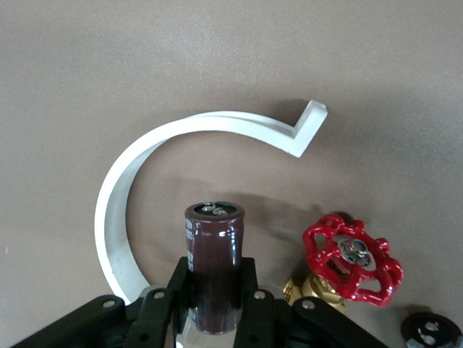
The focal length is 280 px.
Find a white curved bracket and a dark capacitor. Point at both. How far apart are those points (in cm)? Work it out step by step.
White curved bracket: pixel (115, 196), depth ≈ 17.5 cm
Dark capacitor: pixel (213, 264), depth ≈ 13.2 cm
Gap in the image plane ≈ 7.1 cm
Depth gap = 17.5 − 13.2 = 4.3 cm
Distance = √(gap in the image plane² + depth gap²) = √(7.1² + 4.3²) = 8.3 cm
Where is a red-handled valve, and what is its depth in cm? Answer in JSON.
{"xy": [352, 257], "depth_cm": 14.0}
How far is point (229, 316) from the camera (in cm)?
13.9
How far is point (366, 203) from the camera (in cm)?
16.4
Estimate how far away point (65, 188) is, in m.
0.198
